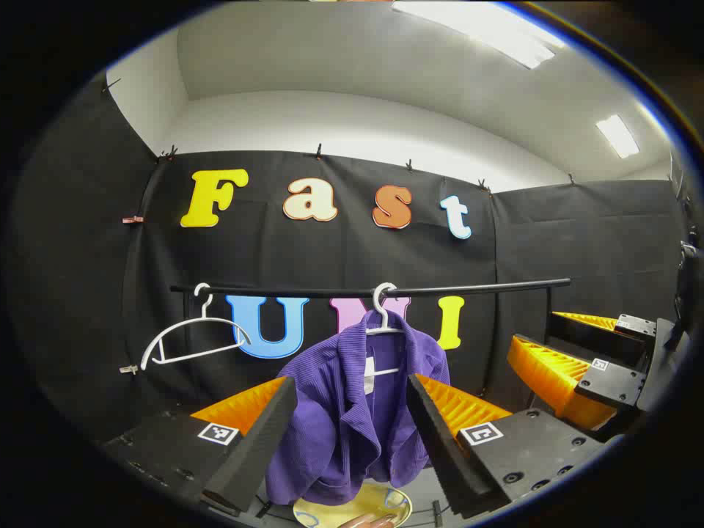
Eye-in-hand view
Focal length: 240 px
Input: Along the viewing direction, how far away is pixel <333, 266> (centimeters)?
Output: 95.0 centimeters
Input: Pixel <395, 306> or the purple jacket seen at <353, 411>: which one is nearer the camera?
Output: The purple jacket seen at <353, 411>
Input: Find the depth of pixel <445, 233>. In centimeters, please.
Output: 104.4 centimeters
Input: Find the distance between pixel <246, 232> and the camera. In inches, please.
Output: 35.5 inches
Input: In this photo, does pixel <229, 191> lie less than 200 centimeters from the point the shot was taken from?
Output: Yes
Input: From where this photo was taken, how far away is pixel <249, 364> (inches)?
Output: 28.8 inches
